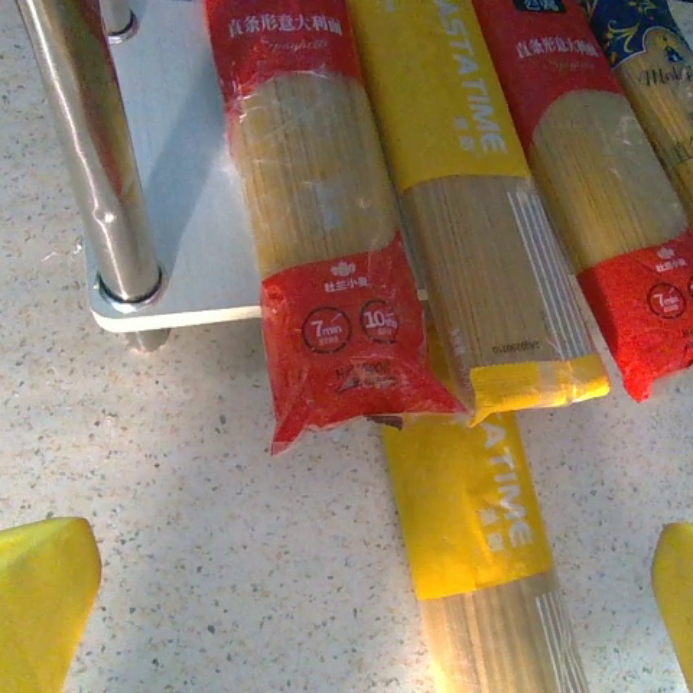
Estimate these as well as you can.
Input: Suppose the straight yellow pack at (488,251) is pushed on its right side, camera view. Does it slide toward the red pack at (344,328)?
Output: yes
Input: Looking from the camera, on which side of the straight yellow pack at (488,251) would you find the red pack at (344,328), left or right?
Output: left
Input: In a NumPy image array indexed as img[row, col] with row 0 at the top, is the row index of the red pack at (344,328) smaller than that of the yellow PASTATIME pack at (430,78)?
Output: no
